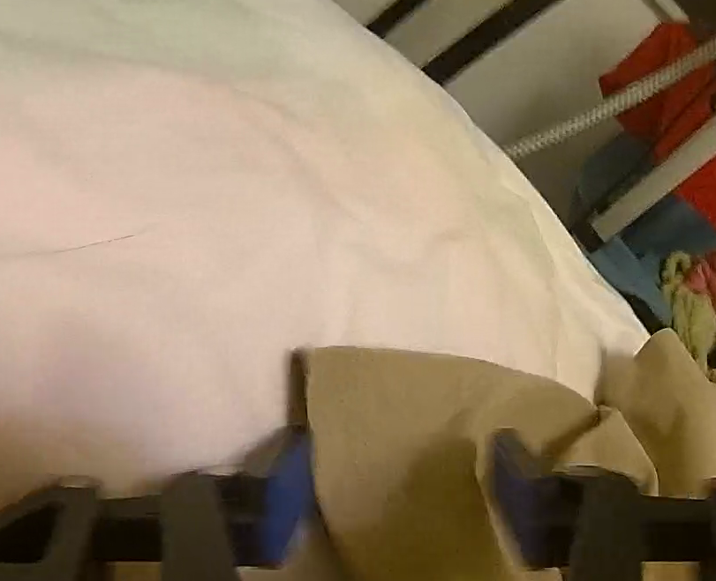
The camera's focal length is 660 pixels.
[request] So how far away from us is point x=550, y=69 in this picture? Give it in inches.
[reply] 53.6 inches
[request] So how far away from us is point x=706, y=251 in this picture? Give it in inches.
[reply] 46.6 inches
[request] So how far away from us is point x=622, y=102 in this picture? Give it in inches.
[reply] 35.3 inches
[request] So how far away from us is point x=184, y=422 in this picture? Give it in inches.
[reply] 5.5 inches
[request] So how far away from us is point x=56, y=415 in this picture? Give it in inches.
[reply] 4.8 inches
